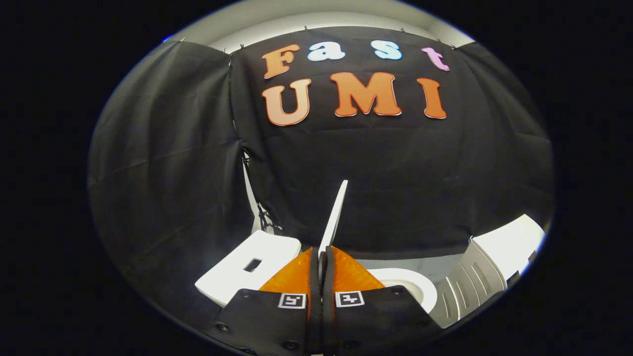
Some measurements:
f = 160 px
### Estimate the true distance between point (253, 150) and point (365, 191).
33.7 inches

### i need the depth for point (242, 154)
44.9 inches

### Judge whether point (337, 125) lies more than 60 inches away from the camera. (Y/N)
N

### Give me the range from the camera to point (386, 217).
39.4 inches

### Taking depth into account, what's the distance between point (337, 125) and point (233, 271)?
36.3 inches

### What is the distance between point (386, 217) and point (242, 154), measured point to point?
46.6 inches

